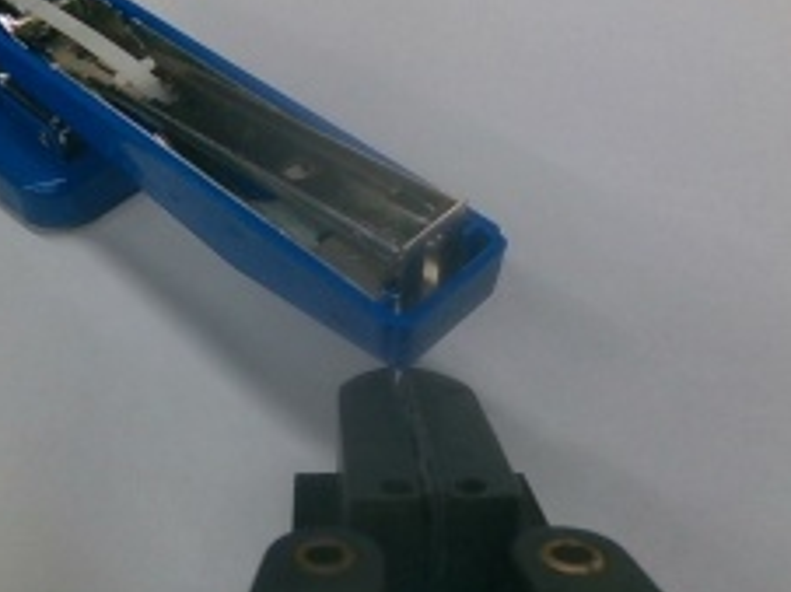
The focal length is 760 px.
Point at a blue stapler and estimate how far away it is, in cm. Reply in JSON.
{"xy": [71, 99], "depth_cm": 13.6}
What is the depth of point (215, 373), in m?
0.139
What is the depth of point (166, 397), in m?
0.136
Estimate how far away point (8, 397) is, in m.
0.136
